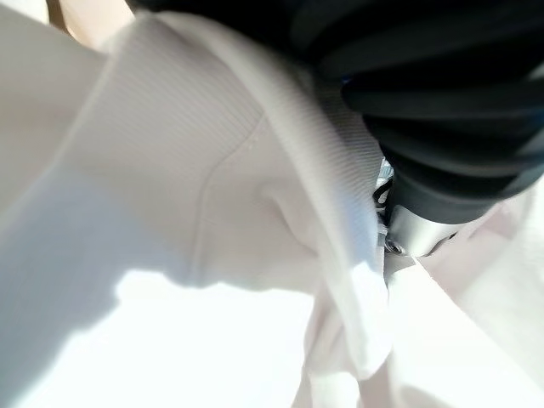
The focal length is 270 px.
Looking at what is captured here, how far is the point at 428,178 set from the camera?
7.8 cm

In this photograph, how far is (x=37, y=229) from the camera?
0.10 meters

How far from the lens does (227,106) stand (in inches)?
3.29

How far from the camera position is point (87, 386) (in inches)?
3.99

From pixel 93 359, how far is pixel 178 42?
0.386 feet

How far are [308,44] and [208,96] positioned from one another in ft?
0.12

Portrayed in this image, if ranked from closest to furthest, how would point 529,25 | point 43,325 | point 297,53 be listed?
point 529,25, point 297,53, point 43,325

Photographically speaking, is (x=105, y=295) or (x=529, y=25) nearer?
(x=529, y=25)

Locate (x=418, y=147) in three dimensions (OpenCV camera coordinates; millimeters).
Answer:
(34, -18, 66)

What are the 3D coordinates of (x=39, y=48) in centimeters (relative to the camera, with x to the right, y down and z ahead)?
(-9.6, -6.9, 10.6)

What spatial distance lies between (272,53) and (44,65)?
0.10 metres

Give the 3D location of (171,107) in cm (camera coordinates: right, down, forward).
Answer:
(-3.4, -3.6, 8.4)

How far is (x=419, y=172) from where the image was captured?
79 millimetres

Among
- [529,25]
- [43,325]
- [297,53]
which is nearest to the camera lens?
[529,25]

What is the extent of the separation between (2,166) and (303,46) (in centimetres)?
12.6

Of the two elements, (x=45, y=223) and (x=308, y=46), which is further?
(x=45, y=223)

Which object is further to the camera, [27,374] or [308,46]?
[27,374]

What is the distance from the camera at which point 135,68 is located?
0.08 metres

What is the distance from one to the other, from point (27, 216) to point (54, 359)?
53 mm

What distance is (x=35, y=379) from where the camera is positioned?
93mm

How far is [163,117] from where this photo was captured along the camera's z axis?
0.09 m

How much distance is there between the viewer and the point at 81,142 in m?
0.09
